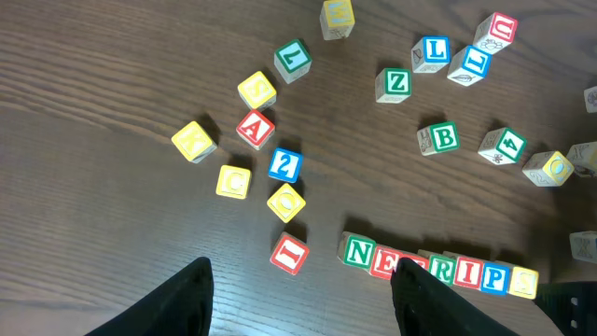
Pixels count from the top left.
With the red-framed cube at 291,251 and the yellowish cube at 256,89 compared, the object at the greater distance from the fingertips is the yellowish cube.
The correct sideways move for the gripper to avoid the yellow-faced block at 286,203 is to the right.
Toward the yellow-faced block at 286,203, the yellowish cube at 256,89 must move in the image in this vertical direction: down.
